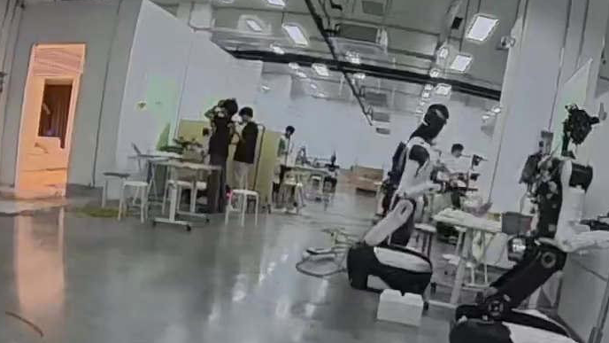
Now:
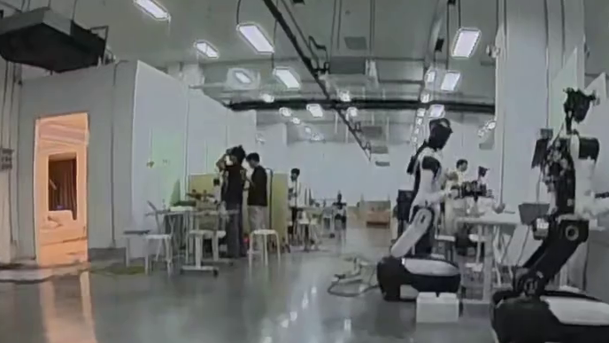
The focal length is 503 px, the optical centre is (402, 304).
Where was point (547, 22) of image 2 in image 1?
[568, 21]
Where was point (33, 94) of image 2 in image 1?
[34, 18]
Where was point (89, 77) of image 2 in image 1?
[93, 8]
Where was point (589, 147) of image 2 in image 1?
[581, 175]
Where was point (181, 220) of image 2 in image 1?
[161, 169]
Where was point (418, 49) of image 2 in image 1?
[434, 23]
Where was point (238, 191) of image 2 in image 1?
[225, 146]
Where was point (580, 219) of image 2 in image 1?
[558, 248]
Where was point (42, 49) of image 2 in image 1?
out of view
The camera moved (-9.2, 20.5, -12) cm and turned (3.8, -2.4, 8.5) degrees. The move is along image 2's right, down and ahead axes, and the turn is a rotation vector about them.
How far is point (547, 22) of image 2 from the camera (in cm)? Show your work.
Match in image 1: (568, 21)
Lens distortion: too large to triangulate
Depth by eye ≈ 546.0 cm
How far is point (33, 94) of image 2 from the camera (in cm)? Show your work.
Match in image 1: (34, 18)
Lens distortion: too large to triangulate
Depth by eye ≈ 584.2 cm
